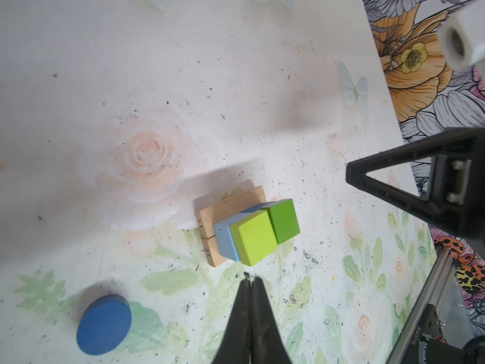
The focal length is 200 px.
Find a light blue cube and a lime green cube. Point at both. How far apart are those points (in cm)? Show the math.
Light blue cube: at (224, 237), depth ≈ 17.1 cm
Lime green cube: at (252, 231), depth ≈ 15.5 cm
Difference across the image ≈ 2.5 cm
Depth difference = 17.1 - 15.5 = 1.6 cm
Total distance = √(difference across the image² + depth difference²) = √(2.5² + 1.6²) = 3.0 cm
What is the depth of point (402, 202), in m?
0.155
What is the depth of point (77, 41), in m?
0.163
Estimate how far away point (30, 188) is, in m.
0.136
